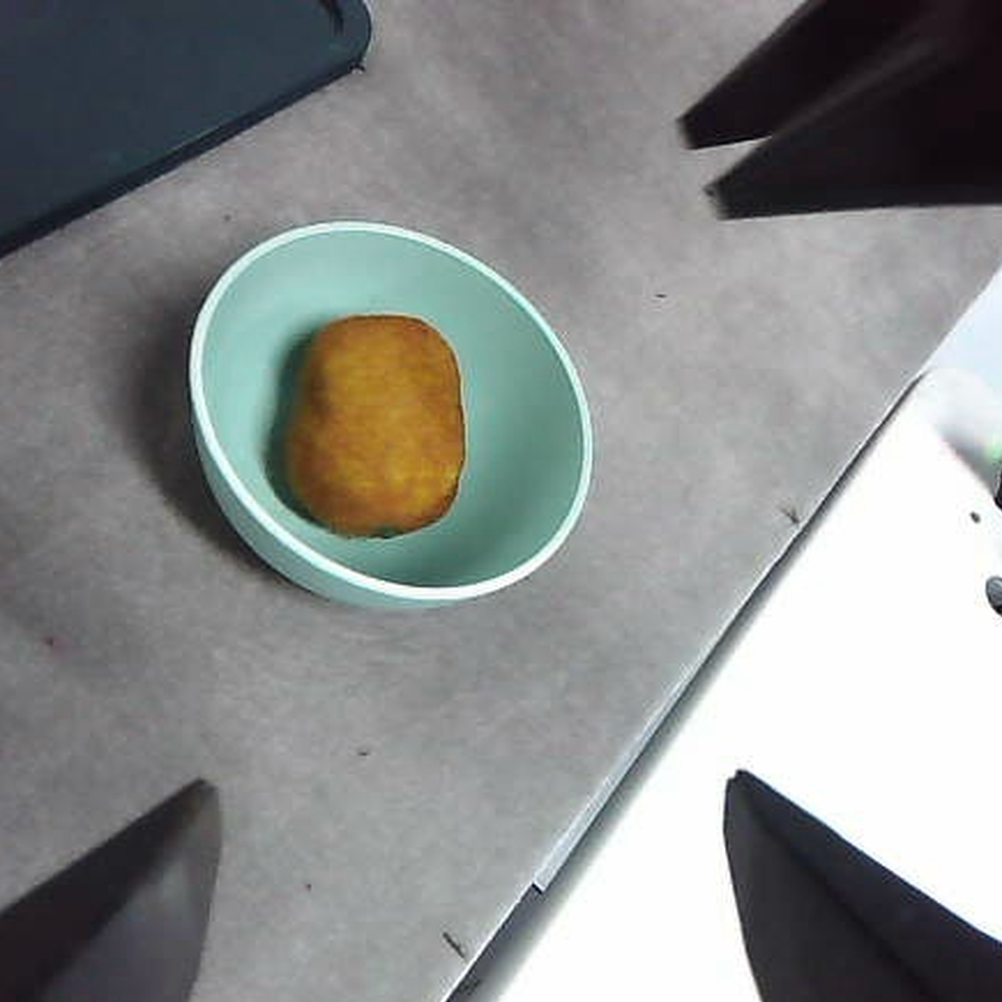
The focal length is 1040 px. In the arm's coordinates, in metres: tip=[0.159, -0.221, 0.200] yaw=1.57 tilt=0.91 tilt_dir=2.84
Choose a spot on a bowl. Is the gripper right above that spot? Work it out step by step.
Bowl: at (233, 344)
Spot straight below the gripper: (228, 982)
Error right in the picture ≈ -0.024 m
Error up in the picture ≈ 0.168 m
Picture right, in the arm's axes = (cos(yaw), sin(yaw)) = (cos(1.57), sin(1.57)) = (0.001, 1.000)
Picture up, in the arm's axes = (-sin(yaw), cos(yaw)) = (-1.000, 0.001)
Move = error right · picture right + error up · picture up = -0.024 · (0.001, 1.000) + 0.168 · (-1.000, 0.001) = (-0.168, -0.024) m
New position = tip + move = (0.159, -0.221) + (-0.168, -0.024) = (-0.009, -0.245) m
Length of the move = √((-0.168)² + (-0.024)²) = 0.170 m
Lined up (within 0.02 m)? 0.170 ≥ 0.02, so no
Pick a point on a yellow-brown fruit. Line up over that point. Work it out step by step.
Yellow-brown fruit: at (378, 424)
Spot straight below the gripper: (228, 982)
Error right in the picture ≈ 0.019 m
Error up in the picture ≈ 0.146 m
Picture right, in the arm's axes = (cos(yaw), sin(yaw)) = (cos(1.57), sin(1.57)) = (0.001, 1.000)
Picture up, in the arm's axes = (-sin(yaw), cos(yaw)) = (-1.000, 0.001)
Move = error right · picture right + error up · picture up = 0.019 · (0.001, 1.000) + 0.146 · (-1.000, 0.001) = (-0.146, 0.019) m
New position = tip + move = (0.159, -0.221) + (-0.146, 0.019) = (0.013, -0.202) m
Length of the move = √((-0.146)² + 0.019²) = 0.147 m
Already lined up (within 0.02 m)? 0.147 ≥ 0.02, so no
